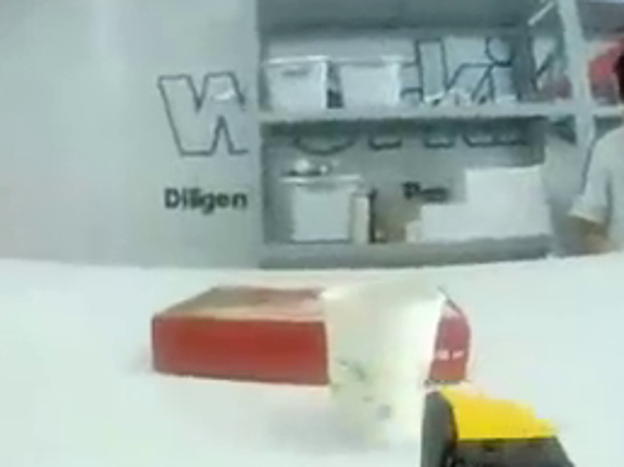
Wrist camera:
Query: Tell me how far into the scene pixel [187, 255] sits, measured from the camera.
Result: 276.9 cm.
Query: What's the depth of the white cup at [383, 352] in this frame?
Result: 25.8 cm.
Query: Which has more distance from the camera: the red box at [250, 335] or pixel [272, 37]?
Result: Pixel [272, 37].
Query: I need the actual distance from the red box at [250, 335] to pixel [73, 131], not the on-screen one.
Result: 264.8 cm.
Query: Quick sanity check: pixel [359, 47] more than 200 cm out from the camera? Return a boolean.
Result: True
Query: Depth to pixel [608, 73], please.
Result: 254.4 cm.
